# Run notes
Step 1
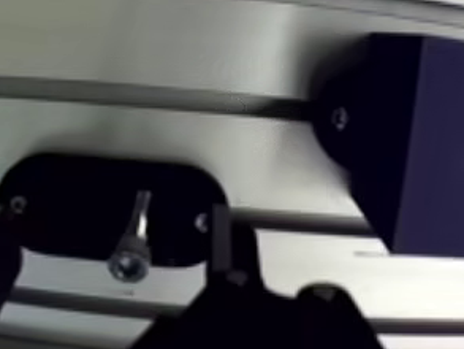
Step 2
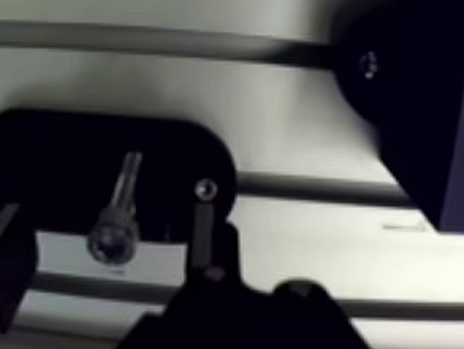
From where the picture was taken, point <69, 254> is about 235 millimeters away.
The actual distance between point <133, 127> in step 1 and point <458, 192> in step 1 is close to 137 millimeters.
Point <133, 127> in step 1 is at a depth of 259 millimeters.
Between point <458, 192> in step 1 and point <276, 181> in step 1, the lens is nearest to point <458, 192> in step 1.
